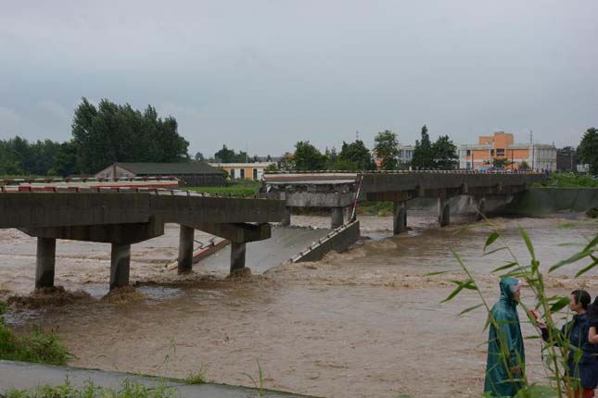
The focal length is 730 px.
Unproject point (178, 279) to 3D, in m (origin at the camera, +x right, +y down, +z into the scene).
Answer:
(-4.53, 3.05, 27.31)

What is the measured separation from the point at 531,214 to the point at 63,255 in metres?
51.9

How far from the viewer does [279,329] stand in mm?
17797

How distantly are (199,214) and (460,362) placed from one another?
13.4 metres

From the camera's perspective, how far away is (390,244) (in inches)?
1626

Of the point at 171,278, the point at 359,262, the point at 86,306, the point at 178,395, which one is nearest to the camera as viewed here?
the point at 178,395

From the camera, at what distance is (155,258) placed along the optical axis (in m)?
34.7

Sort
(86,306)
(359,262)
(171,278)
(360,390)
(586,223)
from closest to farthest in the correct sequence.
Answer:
(586,223) → (360,390) → (86,306) → (171,278) → (359,262)

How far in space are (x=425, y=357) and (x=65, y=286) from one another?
606 inches

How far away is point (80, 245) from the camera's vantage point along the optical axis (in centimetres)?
4097

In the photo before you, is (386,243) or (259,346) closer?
(259,346)

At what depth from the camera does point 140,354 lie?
1491cm

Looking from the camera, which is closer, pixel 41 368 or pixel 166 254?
pixel 41 368

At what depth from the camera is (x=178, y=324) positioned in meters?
18.5

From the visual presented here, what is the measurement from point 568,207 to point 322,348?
60021 millimetres

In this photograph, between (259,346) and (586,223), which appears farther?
(259,346)

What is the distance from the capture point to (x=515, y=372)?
6645 millimetres

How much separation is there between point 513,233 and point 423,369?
38661 millimetres

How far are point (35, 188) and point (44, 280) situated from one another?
5.55 meters

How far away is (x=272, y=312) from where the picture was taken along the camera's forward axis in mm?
20344

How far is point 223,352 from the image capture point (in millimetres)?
15102

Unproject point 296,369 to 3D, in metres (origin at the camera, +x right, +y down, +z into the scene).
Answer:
(-0.05, 3.19, 13.58)

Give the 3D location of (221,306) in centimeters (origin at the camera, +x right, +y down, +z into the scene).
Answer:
(-227, 315, 2119)
